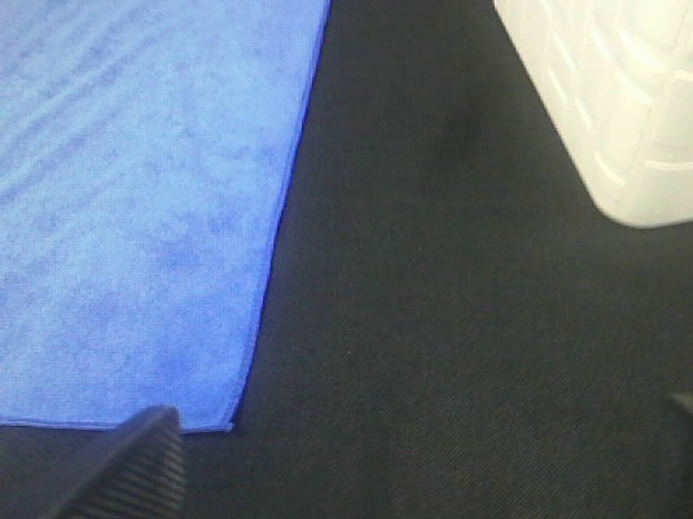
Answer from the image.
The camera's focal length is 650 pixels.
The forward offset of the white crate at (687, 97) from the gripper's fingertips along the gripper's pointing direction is 0.231 m.
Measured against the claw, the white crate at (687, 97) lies right.
